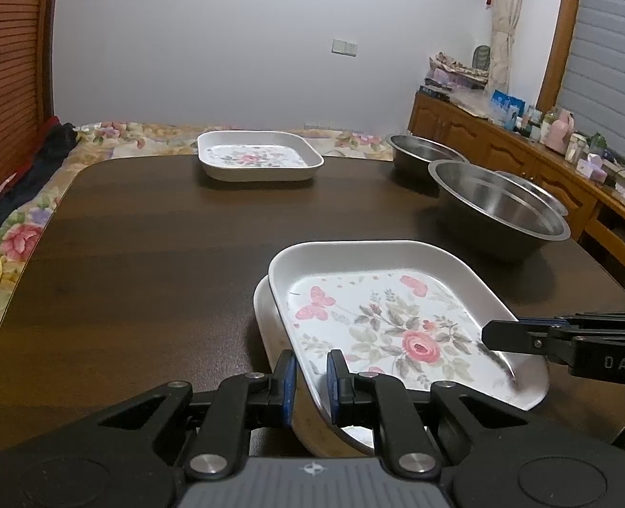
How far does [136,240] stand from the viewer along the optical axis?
26.2 centimetres

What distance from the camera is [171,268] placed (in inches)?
9.44

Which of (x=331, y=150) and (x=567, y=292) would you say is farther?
(x=331, y=150)

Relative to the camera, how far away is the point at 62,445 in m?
0.05

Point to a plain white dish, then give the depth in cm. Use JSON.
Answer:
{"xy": [265, 324], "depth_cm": 18.0}

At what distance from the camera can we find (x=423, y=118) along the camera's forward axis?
7.056 feet

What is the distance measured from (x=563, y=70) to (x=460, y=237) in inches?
79.32

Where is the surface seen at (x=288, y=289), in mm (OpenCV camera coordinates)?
(-14, 20, 203)

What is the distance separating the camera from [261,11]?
5.448 ft

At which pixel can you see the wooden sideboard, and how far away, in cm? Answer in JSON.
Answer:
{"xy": [526, 153], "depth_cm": 137.8}

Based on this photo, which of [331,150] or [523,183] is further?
[331,150]

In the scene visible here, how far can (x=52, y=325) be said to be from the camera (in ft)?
0.57

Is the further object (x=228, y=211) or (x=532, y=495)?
(x=228, y=211)

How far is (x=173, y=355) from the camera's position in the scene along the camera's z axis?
17.9 cm

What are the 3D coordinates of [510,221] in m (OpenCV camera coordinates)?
(0.239, -0.043, 0.382)

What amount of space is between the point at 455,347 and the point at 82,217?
12.75 inches

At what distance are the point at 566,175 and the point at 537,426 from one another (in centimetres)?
155.1

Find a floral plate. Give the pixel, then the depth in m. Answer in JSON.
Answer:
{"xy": [260, 155], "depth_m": 0.445}

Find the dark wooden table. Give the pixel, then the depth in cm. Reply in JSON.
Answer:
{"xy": [160, 252], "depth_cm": 25.3}

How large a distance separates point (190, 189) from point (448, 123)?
196.3 centimetres

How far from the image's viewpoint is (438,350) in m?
0.19
